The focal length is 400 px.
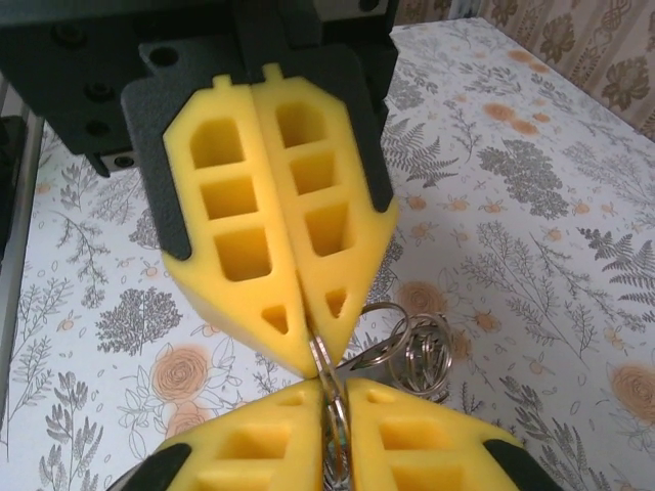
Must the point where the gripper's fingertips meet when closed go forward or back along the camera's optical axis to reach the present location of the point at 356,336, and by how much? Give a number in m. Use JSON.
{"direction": "forward", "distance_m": 0.218}

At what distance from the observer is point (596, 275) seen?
360mm

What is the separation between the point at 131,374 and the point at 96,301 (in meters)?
0.07

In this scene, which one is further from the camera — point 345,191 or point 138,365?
point 138,365

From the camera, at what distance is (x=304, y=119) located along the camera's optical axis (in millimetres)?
91

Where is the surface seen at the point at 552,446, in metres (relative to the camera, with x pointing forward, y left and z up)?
(0.266, -0.149, -0.136)

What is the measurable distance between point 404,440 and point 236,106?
74mm

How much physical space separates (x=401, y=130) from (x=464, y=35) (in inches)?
12.42

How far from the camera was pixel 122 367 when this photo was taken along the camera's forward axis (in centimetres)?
28.6

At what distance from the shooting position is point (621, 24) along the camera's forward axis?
537 mm

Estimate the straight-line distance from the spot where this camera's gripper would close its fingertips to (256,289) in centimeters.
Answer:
3.3

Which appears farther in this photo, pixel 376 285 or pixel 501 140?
pixel 501 140

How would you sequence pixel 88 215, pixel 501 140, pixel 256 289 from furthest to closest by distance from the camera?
pixel 501 140 > pixel 88 215 > pixel 256 289

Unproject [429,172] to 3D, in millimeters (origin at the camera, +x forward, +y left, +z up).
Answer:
(440, -109, 80)

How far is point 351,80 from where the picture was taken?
0.09 meters

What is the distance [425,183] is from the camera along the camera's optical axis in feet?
1.40

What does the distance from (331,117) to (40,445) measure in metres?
0.29

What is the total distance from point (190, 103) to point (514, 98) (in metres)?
0.57

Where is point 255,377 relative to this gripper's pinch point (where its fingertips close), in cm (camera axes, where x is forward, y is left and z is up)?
(19.3, 5.5, -6.0)

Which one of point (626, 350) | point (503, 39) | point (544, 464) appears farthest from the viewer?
point (503, 39)

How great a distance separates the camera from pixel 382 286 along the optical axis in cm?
34.2

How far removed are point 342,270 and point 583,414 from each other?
0.945ft

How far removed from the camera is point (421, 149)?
0.46 m

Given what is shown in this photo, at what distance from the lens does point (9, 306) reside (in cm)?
31.3

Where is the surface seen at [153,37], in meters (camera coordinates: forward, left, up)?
(0.091, 0.041, 0.048)

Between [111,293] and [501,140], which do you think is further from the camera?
[501,140]

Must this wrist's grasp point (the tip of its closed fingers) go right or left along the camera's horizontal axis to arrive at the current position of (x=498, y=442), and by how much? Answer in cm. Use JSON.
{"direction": "right", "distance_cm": 2.5}
